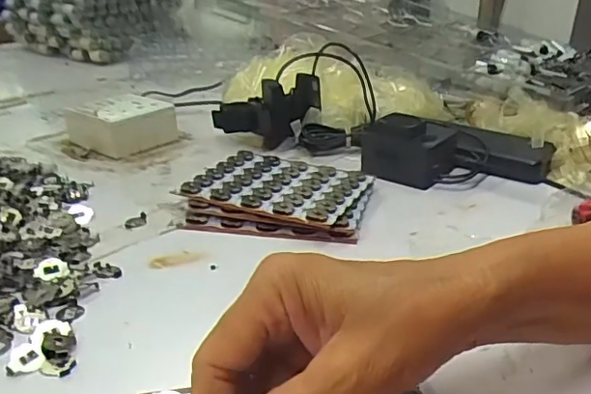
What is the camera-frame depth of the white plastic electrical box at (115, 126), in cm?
60.8
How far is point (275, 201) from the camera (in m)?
0.478
